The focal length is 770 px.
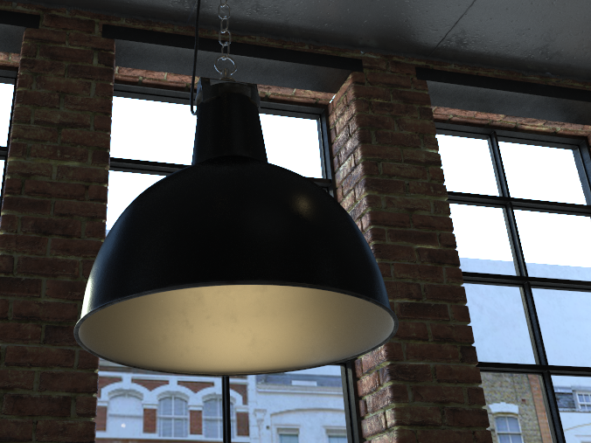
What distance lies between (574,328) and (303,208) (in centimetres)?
228

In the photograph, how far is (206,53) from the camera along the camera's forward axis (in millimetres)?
2755

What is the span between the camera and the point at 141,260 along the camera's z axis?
111cm

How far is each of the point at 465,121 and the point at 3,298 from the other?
6.74 feet

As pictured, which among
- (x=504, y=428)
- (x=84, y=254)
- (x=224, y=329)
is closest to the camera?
(x=224, y=329)

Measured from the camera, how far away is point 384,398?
2488 mm

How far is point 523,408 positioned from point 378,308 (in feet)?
5.80

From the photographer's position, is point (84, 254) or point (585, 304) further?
point (585, 304)

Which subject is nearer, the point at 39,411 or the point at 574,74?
the point at 39,411

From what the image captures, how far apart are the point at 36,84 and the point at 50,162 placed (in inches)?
11.6

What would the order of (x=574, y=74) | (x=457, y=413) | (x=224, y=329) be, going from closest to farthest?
(x=224, y=329) → (x=457, y=413) → (x=574, y=74)

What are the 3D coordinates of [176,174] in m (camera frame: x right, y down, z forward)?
(-0.19, -0.08, 1.24)

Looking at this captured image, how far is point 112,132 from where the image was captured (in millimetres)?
2807

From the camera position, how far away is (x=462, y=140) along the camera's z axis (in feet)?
11.0

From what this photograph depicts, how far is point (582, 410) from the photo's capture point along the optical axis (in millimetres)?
2999

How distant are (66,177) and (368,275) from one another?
1.45 metres

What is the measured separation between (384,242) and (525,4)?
3.34 ft

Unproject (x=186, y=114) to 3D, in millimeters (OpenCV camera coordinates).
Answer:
(-423, -417, 2951)

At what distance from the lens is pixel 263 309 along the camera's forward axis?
155 centimetres

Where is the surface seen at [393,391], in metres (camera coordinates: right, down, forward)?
(0.30, 0.52, 2.45)

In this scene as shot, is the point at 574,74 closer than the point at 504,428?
No

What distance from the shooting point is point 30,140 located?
237 centimetres

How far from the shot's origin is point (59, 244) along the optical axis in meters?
2.26
